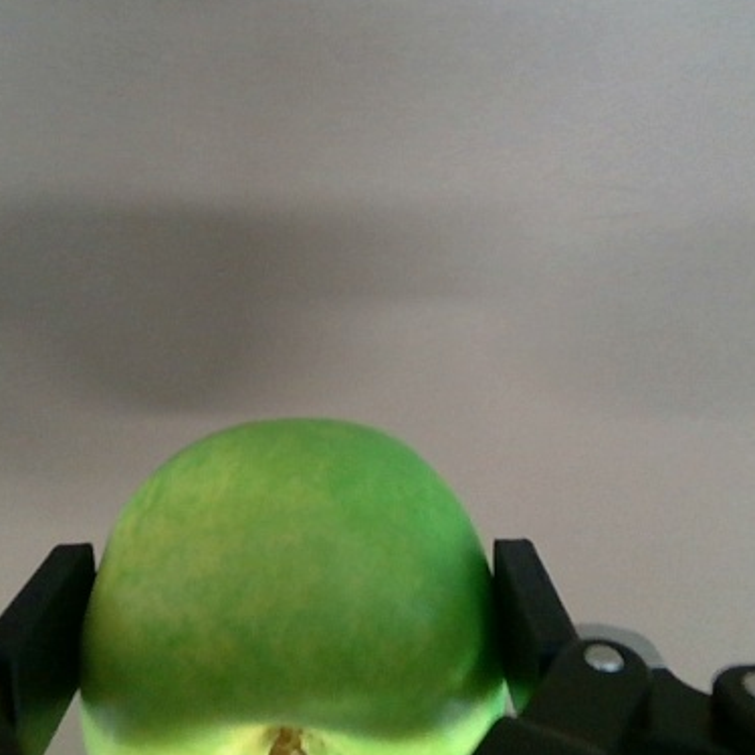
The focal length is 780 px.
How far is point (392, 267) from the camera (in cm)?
29.1
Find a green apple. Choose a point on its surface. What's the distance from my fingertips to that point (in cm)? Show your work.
Where the fingertips would meet: at (294, 564), depth ~ 16.4 cm
Green apple: at (293, 608), depth ~ 12.9 cm
Forward = object depth - fingertip depth = 12.9 - 16.4 = -3.5 cm
Right of the fingertips ~ 0.2 cm
Down from the fingertips ~ -0.5 cm
Straight-line distance = sqrt(forward**2 + right**2 + down**2) = sqrt((-3.5)**2 + 0.2**2 + (-0.5)**2) = 3.5 cm
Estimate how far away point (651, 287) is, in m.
0.292
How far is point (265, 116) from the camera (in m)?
0.265
